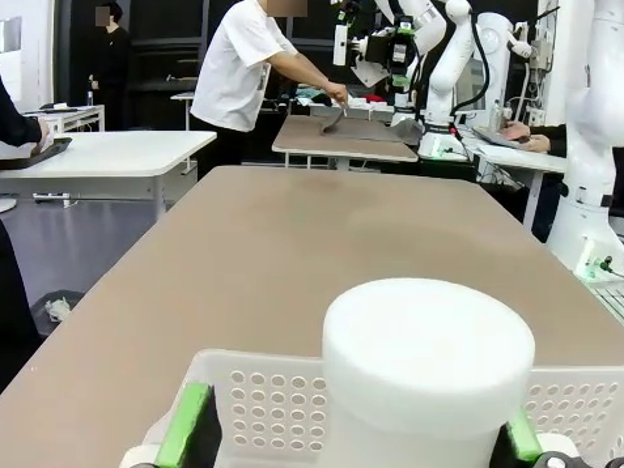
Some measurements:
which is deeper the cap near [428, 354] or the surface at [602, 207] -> surface at [602, 207]
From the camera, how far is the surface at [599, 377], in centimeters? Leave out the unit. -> 24.8
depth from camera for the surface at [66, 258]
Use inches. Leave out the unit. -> 104.2
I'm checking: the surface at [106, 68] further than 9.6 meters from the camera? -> nope
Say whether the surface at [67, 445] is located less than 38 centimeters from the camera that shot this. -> yep
